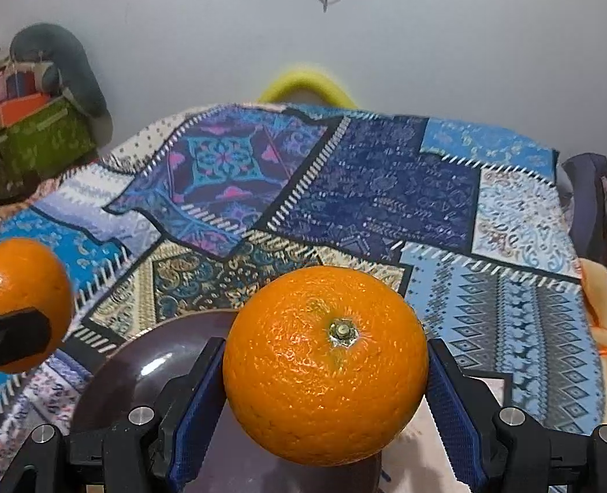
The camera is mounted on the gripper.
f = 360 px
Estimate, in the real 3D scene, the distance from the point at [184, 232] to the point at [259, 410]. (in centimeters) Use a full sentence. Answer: A string stretched from the point at [184, 232] to the point at [259, 410] would measure 29.5 cm.
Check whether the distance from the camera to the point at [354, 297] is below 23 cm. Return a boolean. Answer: True
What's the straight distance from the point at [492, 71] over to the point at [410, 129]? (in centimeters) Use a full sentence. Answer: A string stretched from the point at [492, 71] to the point at [410, 129] would measure 83.5 cm.
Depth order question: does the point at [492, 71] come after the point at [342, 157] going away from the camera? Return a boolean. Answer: True
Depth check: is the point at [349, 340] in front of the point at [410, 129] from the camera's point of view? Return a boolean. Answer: True
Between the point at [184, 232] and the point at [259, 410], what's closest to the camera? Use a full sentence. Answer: Weighing the point at [184, 232] against the point at [259, 410] for camera distance, the nearer is the point at [259, 410].
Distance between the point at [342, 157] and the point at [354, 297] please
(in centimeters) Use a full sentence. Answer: A straight line from the point at [342, 157] to the point at [354, 297] would be 37.4 cm long.
